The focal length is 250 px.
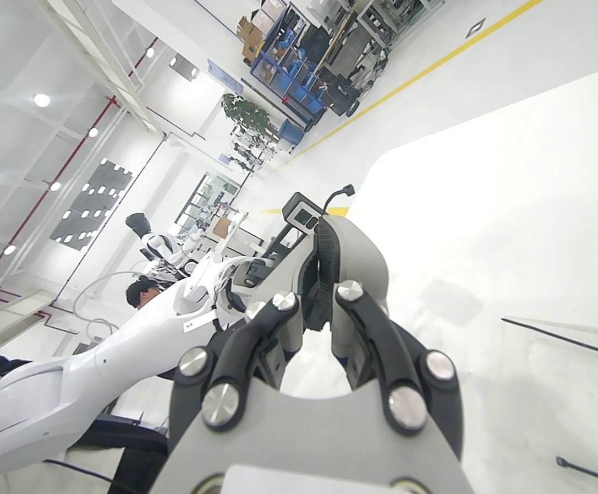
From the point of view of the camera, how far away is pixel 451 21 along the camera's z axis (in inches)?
84.44

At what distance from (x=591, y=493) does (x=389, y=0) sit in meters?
4.806

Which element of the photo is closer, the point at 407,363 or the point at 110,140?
the point at 407,363

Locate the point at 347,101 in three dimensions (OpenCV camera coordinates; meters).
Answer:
(0.728, -2.143, 3.402)

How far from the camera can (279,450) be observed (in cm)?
5.5

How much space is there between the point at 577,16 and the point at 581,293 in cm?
187.5

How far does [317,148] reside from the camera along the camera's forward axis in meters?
3.895

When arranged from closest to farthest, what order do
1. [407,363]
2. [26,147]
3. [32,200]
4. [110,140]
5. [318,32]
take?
[407,363] → [318,32] → [26,147] → [32,200] → [110,140]

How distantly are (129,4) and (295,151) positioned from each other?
339.7 centimetres

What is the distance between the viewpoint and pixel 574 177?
0.223 meters

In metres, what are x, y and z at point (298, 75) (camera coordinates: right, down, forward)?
(0.005, -3.034, 4.128)

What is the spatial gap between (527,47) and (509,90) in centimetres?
30.9

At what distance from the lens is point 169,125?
5.675 meters

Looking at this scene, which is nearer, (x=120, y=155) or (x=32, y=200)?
(x=32, y=200)

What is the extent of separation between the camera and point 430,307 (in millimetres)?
290

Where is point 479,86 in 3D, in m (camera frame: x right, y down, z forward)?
(1.146, -1.019, 1.406)

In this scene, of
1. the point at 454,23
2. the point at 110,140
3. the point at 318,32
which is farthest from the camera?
the point at 110,140

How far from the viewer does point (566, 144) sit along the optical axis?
0.793 ft

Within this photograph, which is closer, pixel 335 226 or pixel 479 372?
pixel 335 226

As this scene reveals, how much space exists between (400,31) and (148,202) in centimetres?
578.0

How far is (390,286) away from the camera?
363mm

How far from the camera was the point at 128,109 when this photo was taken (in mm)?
5578

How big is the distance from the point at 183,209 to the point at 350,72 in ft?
14.464
